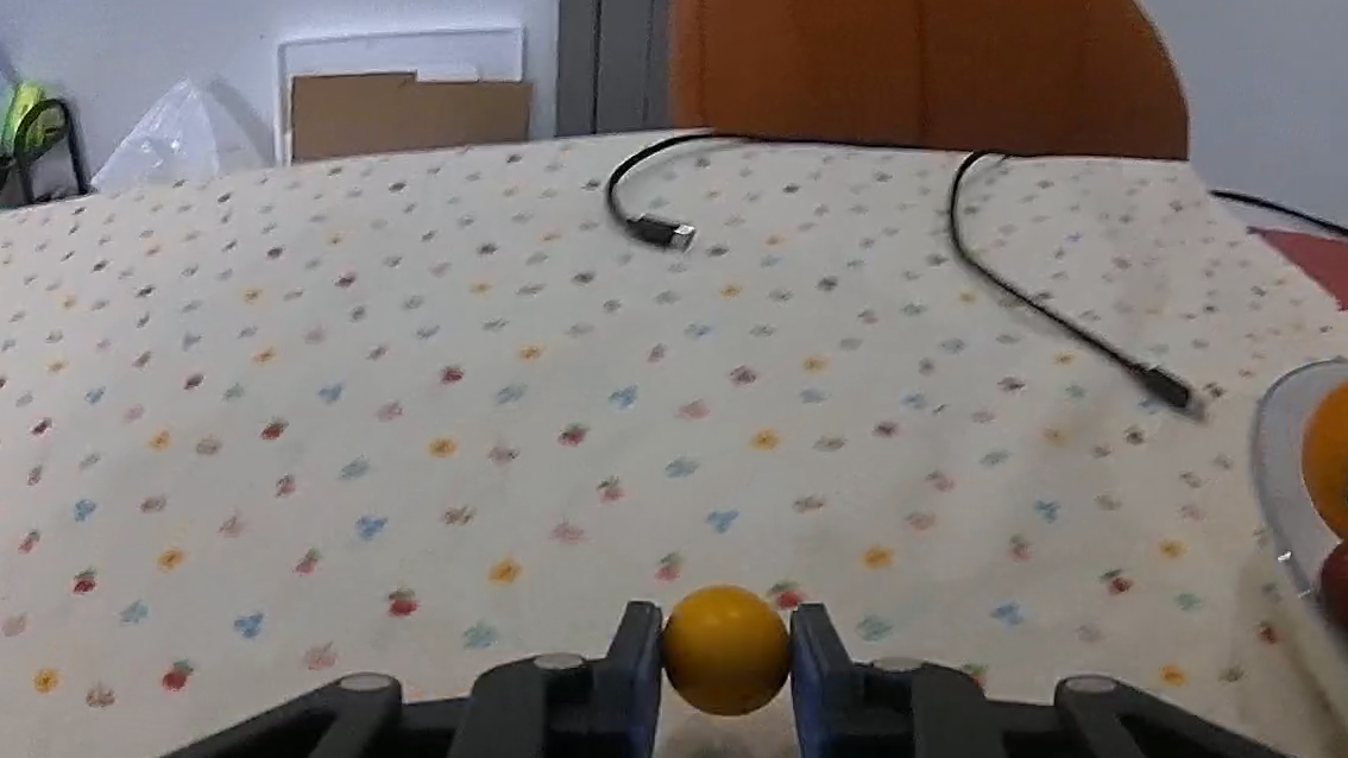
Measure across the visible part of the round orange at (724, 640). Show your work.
Real size ≈ 2.1 cm
Edge pixels: (719, 586), (732, 715)
Size in pixels = sqrt((732 - 719)^2 + (715 - 586)^2) = 130 px
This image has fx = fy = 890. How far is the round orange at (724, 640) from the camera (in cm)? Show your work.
Distance from the camera = focal length * real size / size in pixels = 890 * 2.1 / 130 = 14.4 cm
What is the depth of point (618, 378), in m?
0.266
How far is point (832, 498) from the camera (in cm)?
23.0
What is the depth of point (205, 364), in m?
0.255
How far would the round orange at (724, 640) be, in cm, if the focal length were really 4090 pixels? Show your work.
Distance from the camera = focal length * real size / size in pixels = 4090 * 2.1 / 130 = 66.1 cm
